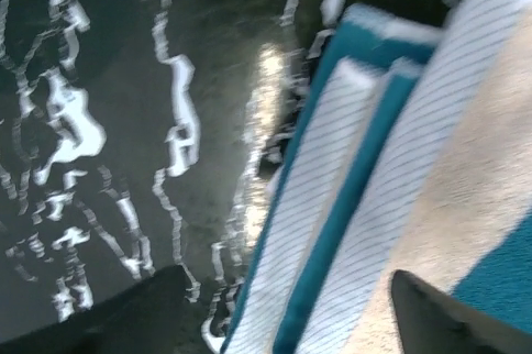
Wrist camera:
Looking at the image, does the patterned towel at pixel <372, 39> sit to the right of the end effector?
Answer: yes
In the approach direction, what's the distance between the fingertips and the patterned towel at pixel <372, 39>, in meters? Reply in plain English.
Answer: Roughly 0.067 meters ahead of the tips.
